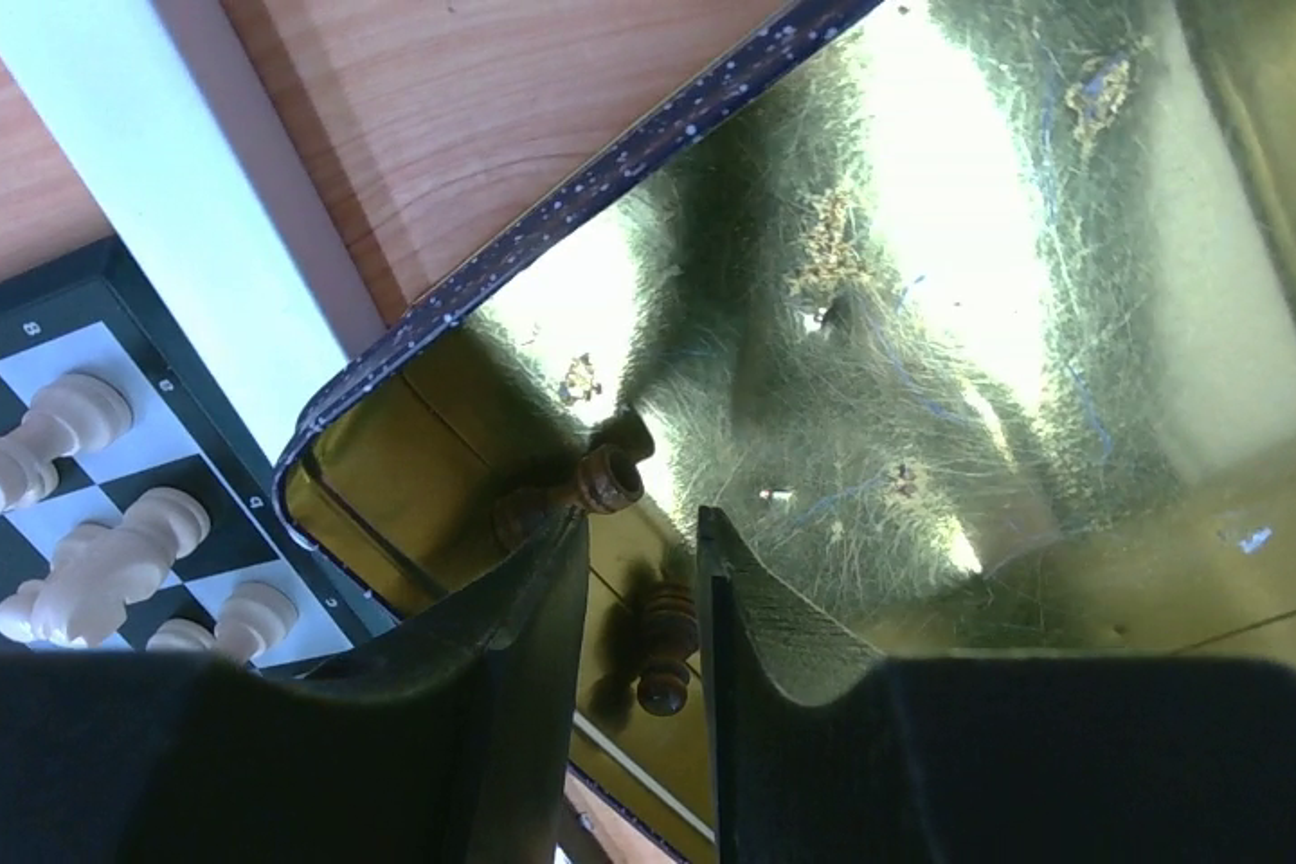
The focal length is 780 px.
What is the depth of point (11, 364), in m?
0.16
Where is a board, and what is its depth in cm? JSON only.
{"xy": [71, 319], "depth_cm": 15.3}
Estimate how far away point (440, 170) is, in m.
0.15
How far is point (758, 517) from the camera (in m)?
0.17
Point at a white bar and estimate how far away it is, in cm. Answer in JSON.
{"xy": [135, 76], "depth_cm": 12.5}
